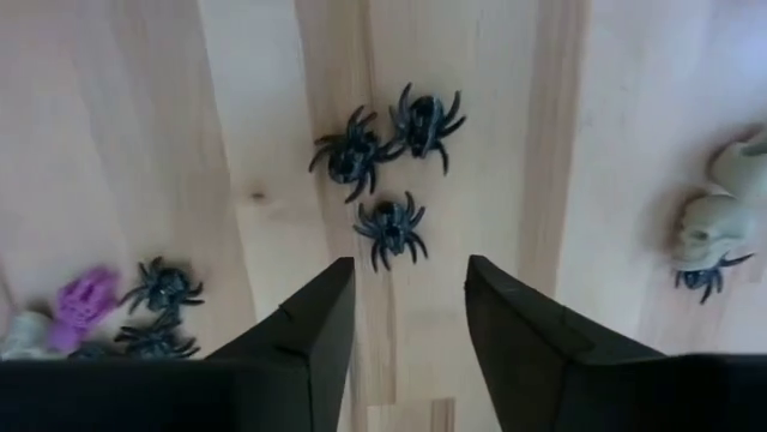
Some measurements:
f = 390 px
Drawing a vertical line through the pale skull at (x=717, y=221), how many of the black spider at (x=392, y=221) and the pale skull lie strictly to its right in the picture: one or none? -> none
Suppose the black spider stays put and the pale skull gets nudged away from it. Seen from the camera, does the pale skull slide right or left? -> right
